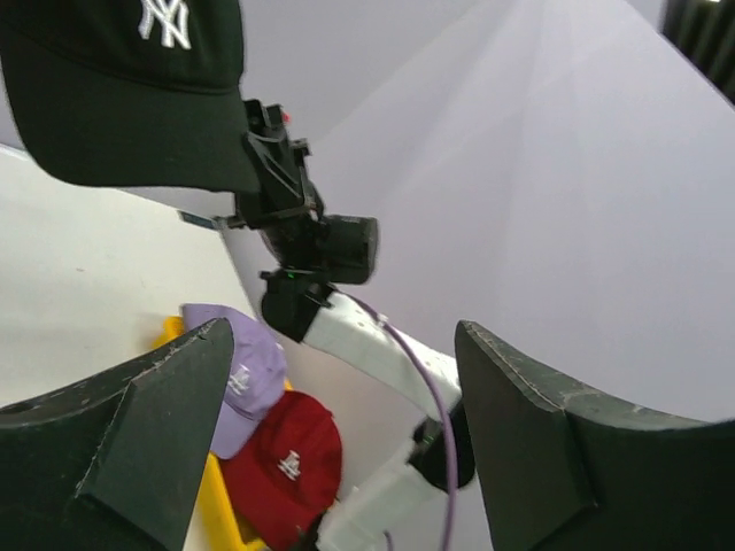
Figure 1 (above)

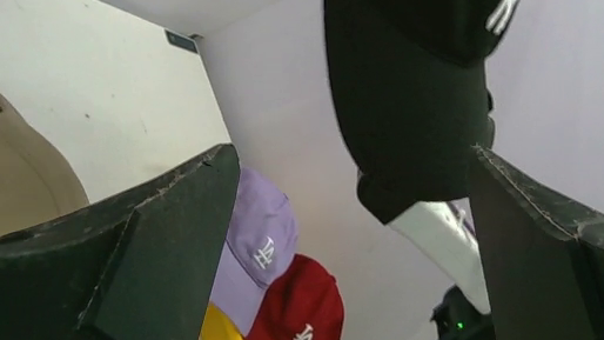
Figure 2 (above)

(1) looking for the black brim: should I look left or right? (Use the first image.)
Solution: left
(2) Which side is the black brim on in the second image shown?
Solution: right
